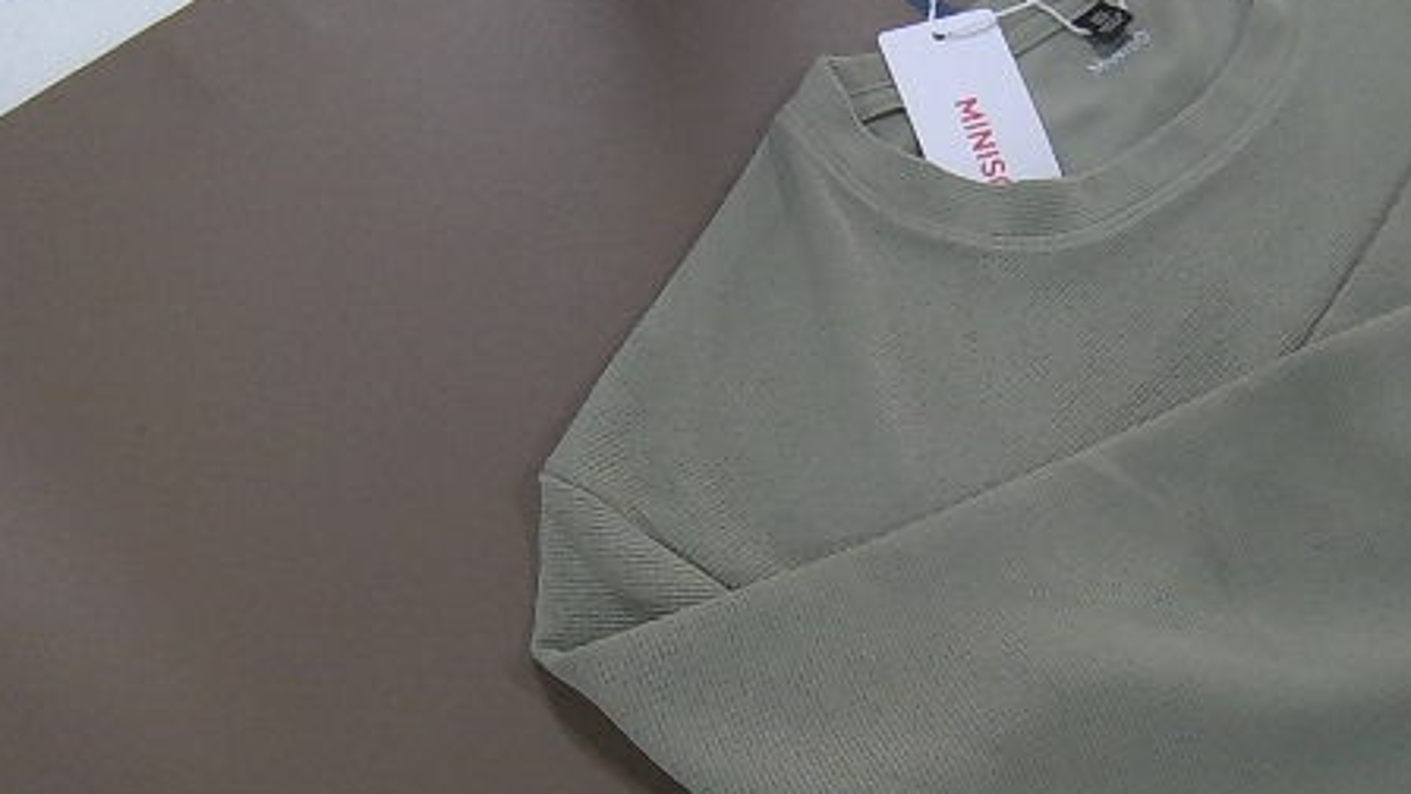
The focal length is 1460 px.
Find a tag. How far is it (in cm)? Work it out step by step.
Location: (968, 99)
Edges: (915, 126), (1023, 82)
Apparent size = √((1023 - 915)² + (126 - 82)²) = 117 px
Real size ≈ 4.0 cm
Depth = focal length × real size / apparent size = 1460 × 4.0 / 117 = 49.9 cm
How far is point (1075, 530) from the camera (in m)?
0.420
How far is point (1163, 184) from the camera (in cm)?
47.0
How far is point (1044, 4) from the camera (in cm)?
49.3
